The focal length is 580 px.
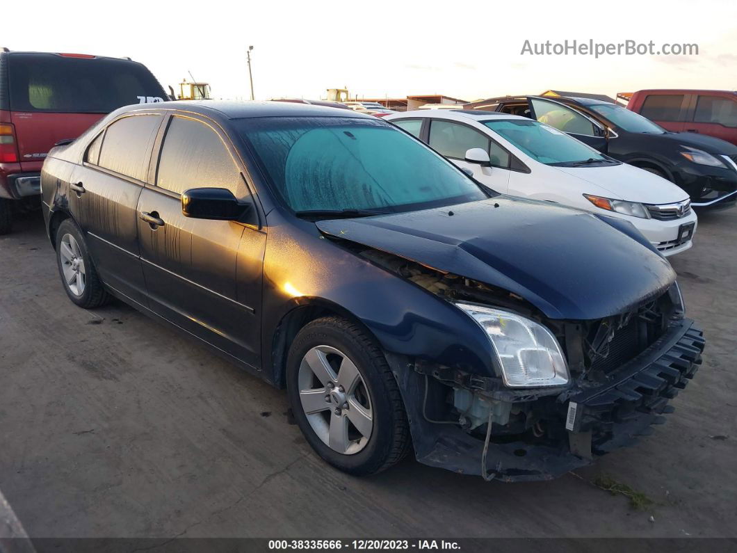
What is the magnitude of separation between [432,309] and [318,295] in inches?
21.7

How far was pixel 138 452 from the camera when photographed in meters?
2.88

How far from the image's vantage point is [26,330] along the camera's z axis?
4277 millimetres

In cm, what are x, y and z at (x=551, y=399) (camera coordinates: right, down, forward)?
(72, 48, 227)

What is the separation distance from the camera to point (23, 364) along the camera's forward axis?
3.77 meters

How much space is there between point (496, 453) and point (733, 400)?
1982mm

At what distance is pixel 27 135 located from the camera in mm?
6168

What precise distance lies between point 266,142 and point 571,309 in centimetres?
185

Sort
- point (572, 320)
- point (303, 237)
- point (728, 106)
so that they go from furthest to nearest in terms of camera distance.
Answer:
point (728, 106), point (303, 237), point (572, 320)

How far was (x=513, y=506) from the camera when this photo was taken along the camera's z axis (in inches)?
101

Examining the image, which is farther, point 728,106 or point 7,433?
point 728,106

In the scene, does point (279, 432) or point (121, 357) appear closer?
point (279, 432)

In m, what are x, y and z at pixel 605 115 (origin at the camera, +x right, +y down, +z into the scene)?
(3.55, -2.41, 8.65)

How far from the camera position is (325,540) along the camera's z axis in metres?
2.34

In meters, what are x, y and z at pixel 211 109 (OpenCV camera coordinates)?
(-0.93, -0.99, 3.40)

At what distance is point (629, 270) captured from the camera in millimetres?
2658

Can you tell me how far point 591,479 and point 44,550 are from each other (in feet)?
7.81

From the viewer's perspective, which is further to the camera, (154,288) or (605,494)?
(154,288)

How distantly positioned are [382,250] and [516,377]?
772mm

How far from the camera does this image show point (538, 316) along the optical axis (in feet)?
7.60

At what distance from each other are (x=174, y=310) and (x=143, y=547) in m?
1.54

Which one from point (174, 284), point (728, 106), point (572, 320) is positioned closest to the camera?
point (572, 320)

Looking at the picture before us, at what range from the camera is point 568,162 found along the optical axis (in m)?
6.21
